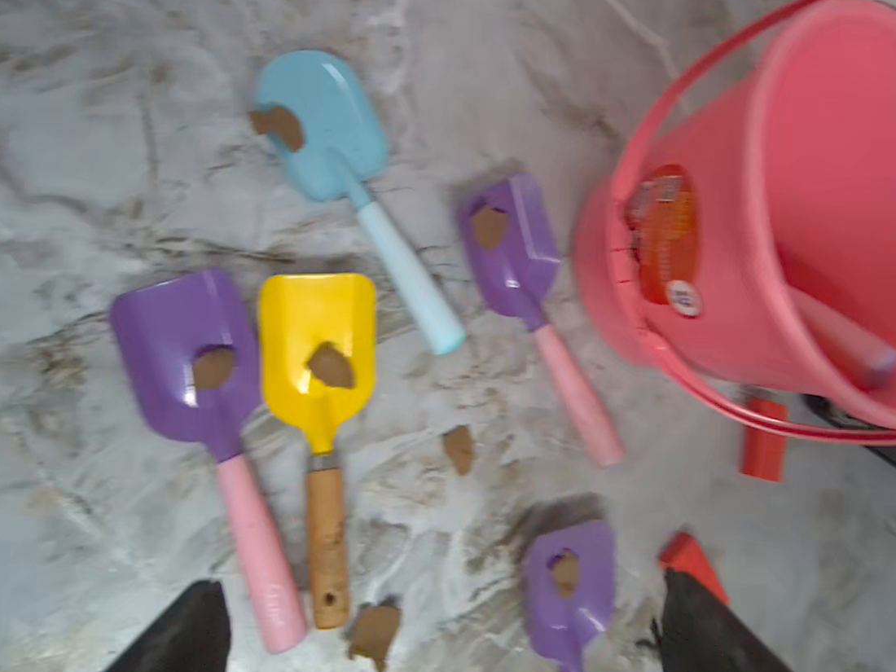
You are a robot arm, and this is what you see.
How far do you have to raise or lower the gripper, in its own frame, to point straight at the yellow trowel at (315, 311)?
7.2 cm down

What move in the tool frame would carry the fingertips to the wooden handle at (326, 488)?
6.9 cm left, 15.1 cm down, 17.6 cm forward

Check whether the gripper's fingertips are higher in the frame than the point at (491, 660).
yes

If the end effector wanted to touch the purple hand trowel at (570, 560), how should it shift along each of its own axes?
8.6 cm right, 23.4 cm down, 19.6 cm forward

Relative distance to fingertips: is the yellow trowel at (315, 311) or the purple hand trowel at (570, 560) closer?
the yellow trowel

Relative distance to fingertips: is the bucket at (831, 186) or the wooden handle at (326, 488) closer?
the wooden handle

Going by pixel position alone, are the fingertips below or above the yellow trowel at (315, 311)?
below

